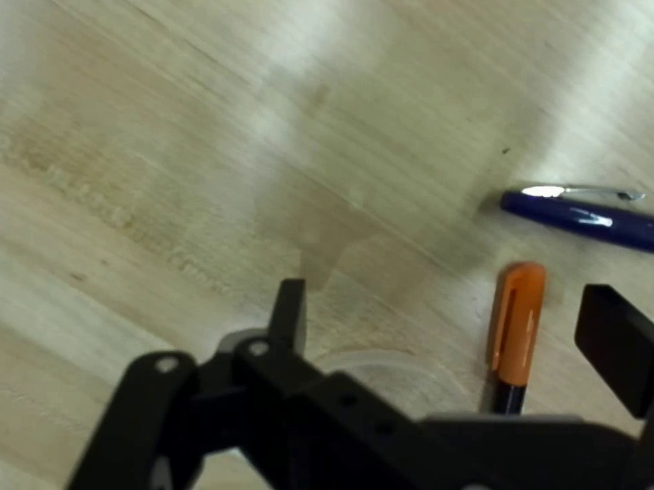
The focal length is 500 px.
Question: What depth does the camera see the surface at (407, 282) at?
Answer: 0.170 metres

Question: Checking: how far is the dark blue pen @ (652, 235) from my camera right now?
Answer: 0.151 metres

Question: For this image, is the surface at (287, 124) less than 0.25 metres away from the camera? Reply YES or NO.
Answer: YES

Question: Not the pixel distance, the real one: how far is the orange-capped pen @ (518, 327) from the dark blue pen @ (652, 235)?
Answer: 0.051 metres

